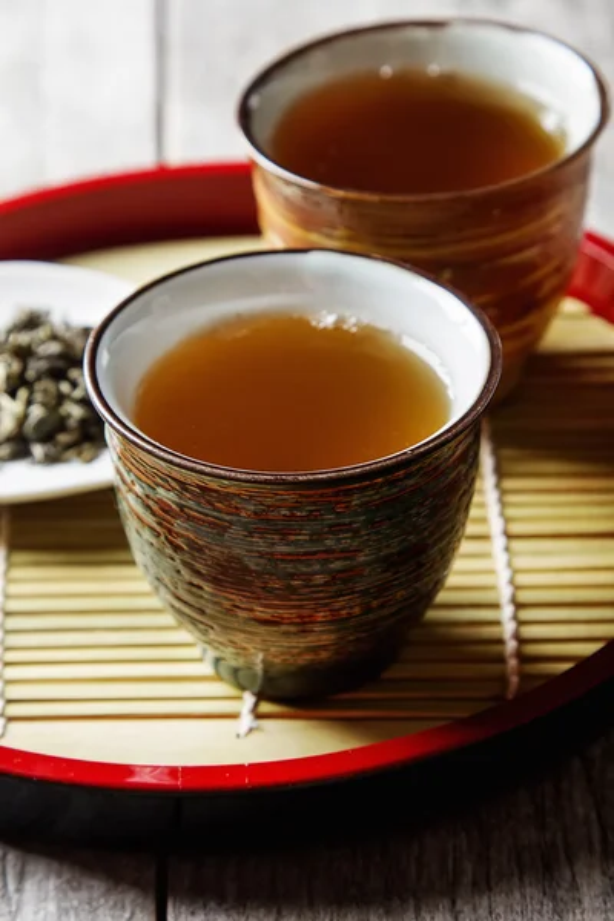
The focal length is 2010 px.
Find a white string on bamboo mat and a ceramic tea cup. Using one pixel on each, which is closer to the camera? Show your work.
White string on bamboo mat: at (502, 561), depth ≈ 45.3 cm
Ceramic tea cup: at (295, 528), depth ≈ 36.8 cm
Depths: 36.8 < 45.3
Answer: ceramic tea cup
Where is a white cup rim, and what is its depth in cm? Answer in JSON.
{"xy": [287, 478], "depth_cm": 35.8}
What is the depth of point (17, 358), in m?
0.50
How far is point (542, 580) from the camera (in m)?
0.45
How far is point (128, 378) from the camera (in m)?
0.41
